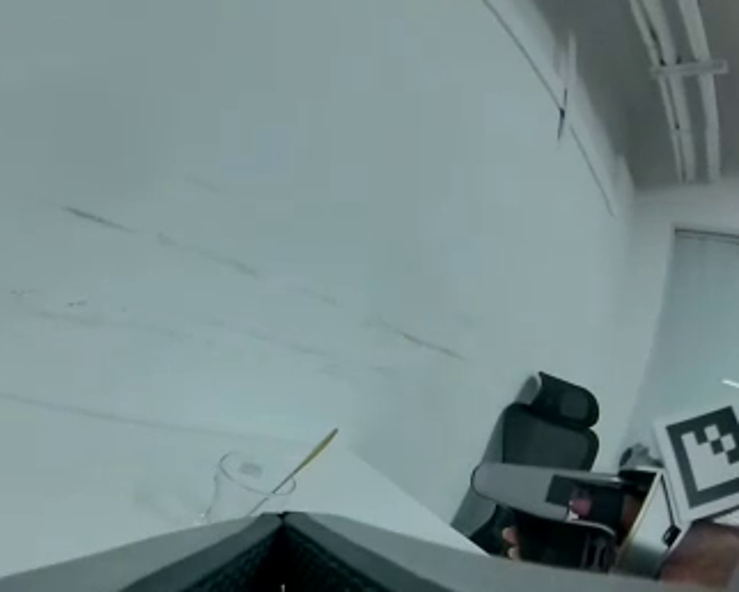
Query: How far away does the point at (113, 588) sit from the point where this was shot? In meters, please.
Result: 0.043
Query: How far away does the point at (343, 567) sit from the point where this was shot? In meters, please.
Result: 0.070
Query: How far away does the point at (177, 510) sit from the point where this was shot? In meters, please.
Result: 0.311
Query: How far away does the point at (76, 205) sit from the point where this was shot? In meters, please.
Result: 0.393
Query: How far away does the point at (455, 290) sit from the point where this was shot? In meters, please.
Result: 0.969
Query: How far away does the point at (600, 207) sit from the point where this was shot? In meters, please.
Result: 1.752
